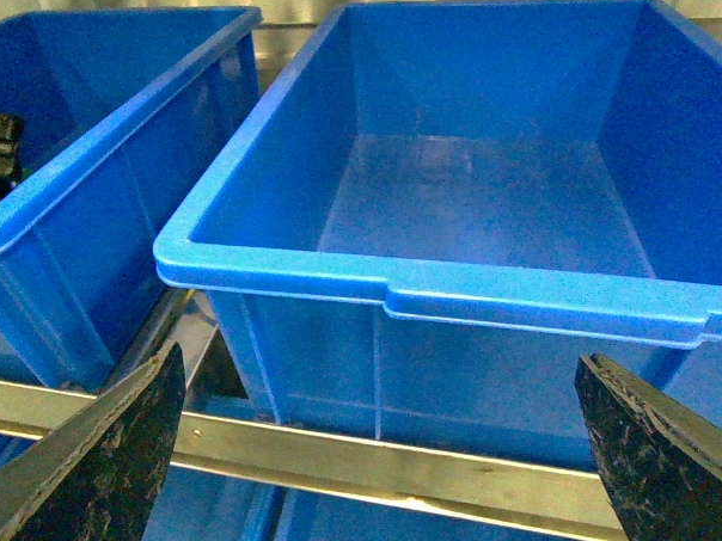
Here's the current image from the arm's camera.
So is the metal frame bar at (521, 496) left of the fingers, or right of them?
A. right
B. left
A
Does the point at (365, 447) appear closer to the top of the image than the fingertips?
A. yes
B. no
B
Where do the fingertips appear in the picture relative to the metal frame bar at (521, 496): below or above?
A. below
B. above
B
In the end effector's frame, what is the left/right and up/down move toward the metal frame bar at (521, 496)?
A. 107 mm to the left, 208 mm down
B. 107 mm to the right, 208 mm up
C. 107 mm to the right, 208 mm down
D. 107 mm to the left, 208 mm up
C
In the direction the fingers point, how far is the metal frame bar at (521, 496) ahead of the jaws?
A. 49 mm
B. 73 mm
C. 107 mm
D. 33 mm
C
